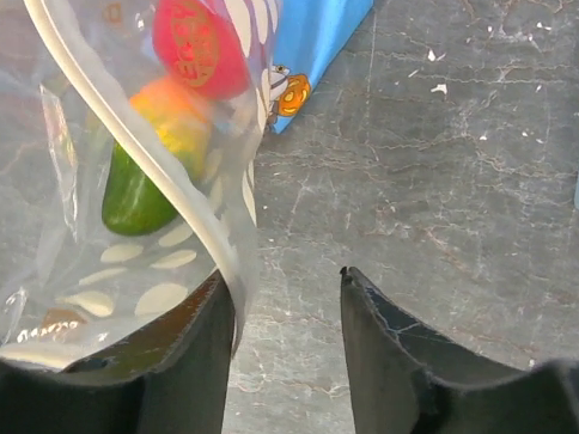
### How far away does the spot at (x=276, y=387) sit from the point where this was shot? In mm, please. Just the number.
354

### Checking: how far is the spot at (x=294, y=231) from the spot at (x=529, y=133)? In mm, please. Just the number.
177

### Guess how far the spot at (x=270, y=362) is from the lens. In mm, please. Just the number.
356

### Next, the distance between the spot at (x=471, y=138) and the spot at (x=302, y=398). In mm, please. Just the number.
226

